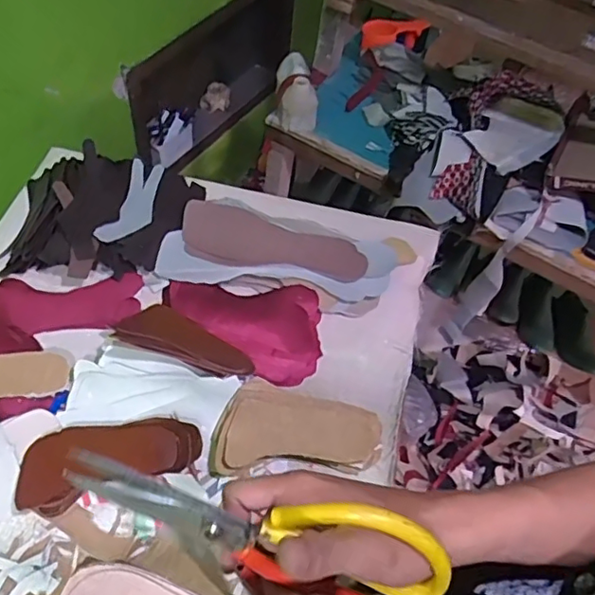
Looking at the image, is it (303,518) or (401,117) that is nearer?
(303,518)

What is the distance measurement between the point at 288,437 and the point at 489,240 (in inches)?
24.43

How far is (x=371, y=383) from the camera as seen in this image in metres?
0.750

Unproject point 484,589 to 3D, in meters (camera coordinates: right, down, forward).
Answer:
(0.116, 0.182, 0.374)

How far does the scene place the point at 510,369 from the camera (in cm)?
166.0

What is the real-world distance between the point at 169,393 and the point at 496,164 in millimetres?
710

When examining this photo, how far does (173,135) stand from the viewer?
1522 mm

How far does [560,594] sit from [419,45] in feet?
4.078

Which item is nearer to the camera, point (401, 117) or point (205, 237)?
point (205, 237)

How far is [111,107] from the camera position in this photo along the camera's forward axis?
123.2cm

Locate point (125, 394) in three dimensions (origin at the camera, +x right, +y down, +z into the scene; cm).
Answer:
(-20.4, 11.5, 68.0)

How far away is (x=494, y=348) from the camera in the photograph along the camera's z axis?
65.95 inches

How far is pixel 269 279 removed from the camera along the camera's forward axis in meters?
0.796

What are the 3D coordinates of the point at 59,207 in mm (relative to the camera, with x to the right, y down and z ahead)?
(-319, -120, 766)

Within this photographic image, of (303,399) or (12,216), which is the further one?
(12,216)

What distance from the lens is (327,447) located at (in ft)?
2.139

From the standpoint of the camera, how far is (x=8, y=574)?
578 millimetres

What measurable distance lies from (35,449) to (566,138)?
1029 mm

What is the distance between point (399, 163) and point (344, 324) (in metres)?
0.464

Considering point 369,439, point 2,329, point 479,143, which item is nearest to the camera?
point 369,439

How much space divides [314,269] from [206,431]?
0.856ft

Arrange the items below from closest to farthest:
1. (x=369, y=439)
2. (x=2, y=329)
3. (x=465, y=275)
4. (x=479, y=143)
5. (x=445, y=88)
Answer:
(x=369, y=439), (x=2, y=329), (x=479, y=143), (x=445, y=88), (x=465, y=275)

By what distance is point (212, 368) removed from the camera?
2.256 feet
